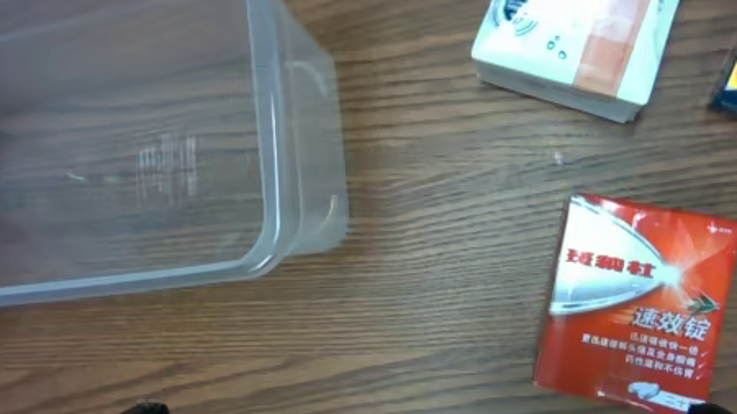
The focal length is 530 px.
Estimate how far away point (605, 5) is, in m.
0.221
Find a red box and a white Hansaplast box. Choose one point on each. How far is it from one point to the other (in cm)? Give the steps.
Red box: pixel (647, 257), depth ≈ 22.4 cm
White Hansaplast box: pixel (575, 28), depth ≈ 22.5 cm
Offset in the image plane ≈ 10.2 cm
Depth offset = 22.5 - 22.4 = 0.1 cm
Distance = √(offset in the image plane² + depth offset²) = √(10.2² + 0.1²) = 10.2 cm
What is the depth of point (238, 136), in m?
0.303
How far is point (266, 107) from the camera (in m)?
0.197
